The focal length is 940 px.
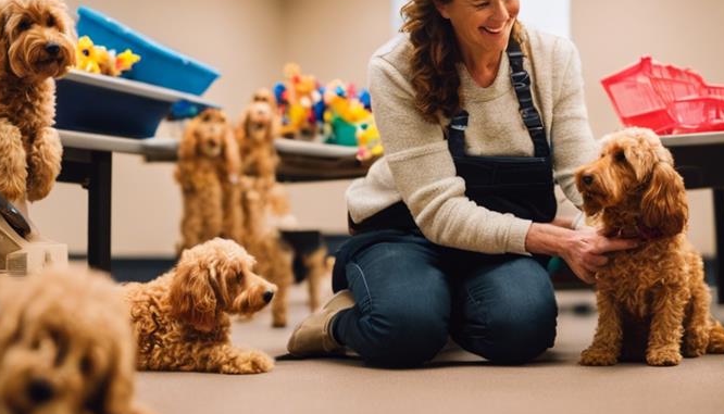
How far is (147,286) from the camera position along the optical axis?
262 cm

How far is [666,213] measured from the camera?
2.31 m

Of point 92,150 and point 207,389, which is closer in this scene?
point 207,389

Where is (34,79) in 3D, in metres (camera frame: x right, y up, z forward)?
(-0.93, 0.36, 2.69)

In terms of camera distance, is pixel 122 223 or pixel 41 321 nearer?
pixel 41 321

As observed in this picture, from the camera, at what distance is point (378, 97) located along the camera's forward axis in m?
2.64

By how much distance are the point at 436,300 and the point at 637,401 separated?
0.74 m

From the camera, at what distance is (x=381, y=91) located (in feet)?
8.67

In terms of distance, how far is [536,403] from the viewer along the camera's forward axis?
6.27 ft

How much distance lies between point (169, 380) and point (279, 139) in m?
2.53

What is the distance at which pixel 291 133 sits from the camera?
4.94m

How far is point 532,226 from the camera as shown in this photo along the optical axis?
2494 mm

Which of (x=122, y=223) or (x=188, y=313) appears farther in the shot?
(x=122, y=223)

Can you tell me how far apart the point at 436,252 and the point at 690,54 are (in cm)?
494

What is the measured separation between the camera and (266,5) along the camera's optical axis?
29.6 ft

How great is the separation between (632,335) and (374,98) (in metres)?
0.97

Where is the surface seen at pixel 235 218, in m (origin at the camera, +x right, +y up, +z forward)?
(-0.60, -0.06, 4.47)

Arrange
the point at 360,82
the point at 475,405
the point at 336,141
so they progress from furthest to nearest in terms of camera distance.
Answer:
the point at 360,82 → the point at 336,141 → the point at 475,405

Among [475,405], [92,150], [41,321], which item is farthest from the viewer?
[92,150]

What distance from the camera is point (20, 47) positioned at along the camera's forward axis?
2608 millimetres

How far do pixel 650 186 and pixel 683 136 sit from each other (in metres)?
0.72

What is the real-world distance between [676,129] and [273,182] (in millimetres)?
2084

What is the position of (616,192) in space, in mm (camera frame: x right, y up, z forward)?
(624, 34, 2285)
